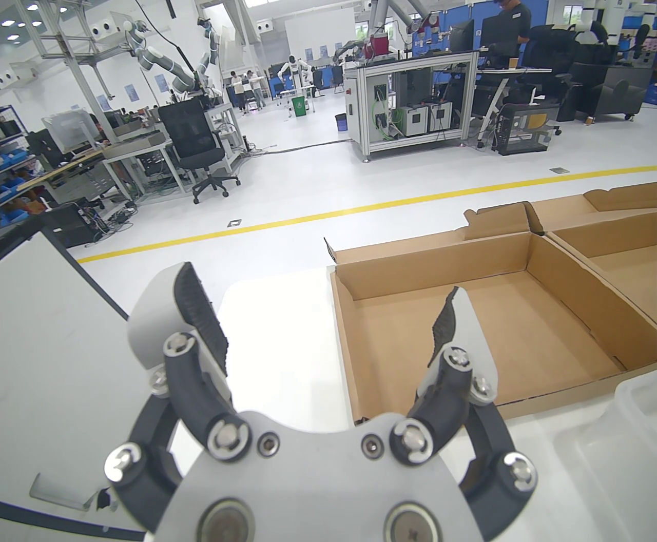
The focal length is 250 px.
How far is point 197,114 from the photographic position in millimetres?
2638

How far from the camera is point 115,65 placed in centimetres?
340.8

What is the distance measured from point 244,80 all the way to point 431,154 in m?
5.323

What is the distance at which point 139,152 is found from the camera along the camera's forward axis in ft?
9.328

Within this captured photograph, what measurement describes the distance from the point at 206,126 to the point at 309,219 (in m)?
1.803

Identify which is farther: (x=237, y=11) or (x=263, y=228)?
(x=237, y=11)

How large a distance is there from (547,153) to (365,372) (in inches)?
132.06

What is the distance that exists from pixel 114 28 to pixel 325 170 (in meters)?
3.582

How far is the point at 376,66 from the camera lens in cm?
235.2

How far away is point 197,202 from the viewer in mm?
2880

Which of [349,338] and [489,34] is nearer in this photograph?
[349,338]

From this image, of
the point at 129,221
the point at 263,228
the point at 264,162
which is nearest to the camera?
the point at 263,228

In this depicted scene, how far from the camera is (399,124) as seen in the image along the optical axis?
9.158ft

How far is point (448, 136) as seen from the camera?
2780 millimetres

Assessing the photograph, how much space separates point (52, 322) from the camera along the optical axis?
37.3cm

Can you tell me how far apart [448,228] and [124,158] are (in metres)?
3.692

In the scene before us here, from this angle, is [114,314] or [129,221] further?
[129,221]

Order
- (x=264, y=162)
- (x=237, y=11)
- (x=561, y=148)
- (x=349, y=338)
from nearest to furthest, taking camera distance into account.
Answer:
(x=349, y=338) < (x=561, y=148) < (x=264, y=162) < (x=237, y=11)

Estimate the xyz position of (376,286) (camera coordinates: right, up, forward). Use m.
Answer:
(0.091, -0.020, 0.396)

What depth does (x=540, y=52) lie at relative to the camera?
2.468 meters

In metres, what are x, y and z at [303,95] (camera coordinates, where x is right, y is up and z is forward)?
(-0.397, 4.382, 5.859)

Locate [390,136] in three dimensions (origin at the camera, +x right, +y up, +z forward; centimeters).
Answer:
(83.4, 162.7, 285.8)

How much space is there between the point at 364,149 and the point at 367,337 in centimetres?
292.7
